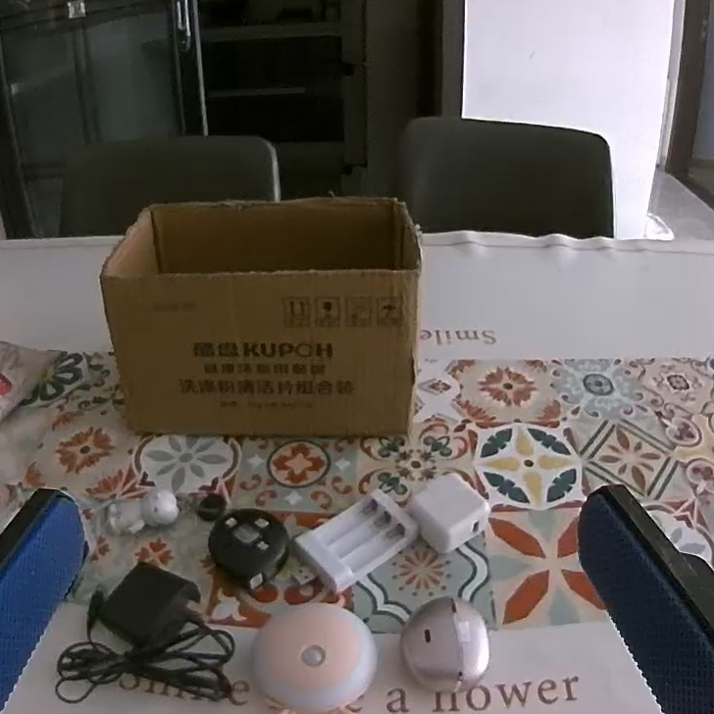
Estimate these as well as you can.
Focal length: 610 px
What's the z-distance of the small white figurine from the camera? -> ~39.8 centimeters
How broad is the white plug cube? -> ~4.8 centimeters
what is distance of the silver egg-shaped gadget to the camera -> ~30.1 centimeters
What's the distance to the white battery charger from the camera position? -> ~39.5 centimeters
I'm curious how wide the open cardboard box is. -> ~22.8 centimeters
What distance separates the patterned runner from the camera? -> ~45.4 centimeters
